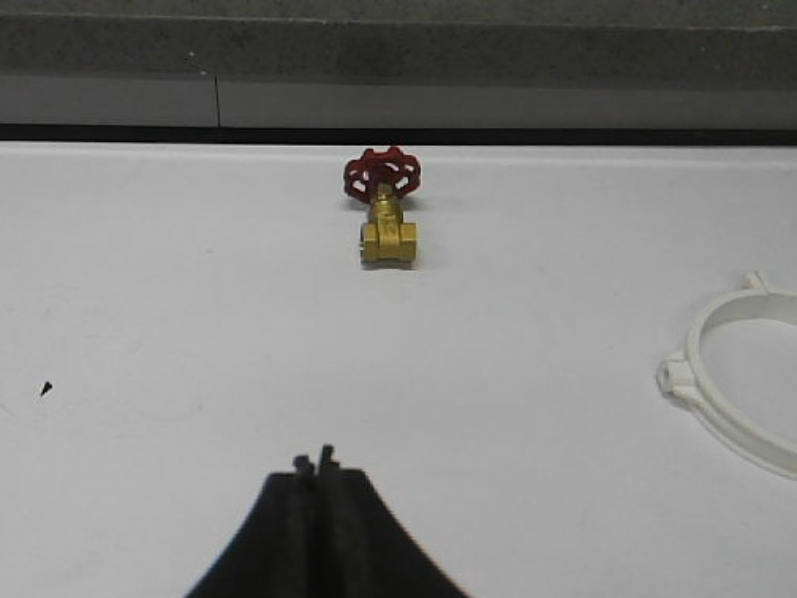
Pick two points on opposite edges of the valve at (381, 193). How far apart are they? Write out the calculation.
Actual span ~ 7.1 cm
Edges: (381, 152), (381, 264)
Span in pixels = 264 - 152 = 112 px
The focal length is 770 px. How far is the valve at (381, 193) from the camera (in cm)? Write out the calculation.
Distance from the camera = focal length * actual span / span in pixels = 770 * 7.1 / 112 = 48.8 cm
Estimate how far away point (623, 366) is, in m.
0.443
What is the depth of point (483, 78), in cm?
53.7
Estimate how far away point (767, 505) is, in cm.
38.7
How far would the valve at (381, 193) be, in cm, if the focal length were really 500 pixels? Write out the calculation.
Distance from the camera = focal length * actual span / span in pixels = 500 * 7.1 / 112 = 31.7 cm
